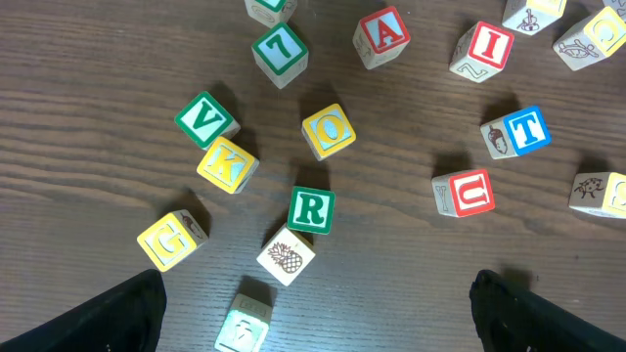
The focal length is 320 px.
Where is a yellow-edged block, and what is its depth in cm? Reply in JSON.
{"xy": [329, 133], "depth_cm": 22.4}
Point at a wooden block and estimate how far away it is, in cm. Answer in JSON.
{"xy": [170, 240], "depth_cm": 21.4}
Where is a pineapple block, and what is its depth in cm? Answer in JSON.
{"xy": [288, 254], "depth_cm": 21.8}
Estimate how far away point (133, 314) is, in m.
0.08
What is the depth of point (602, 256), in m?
0.27
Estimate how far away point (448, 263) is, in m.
0.26
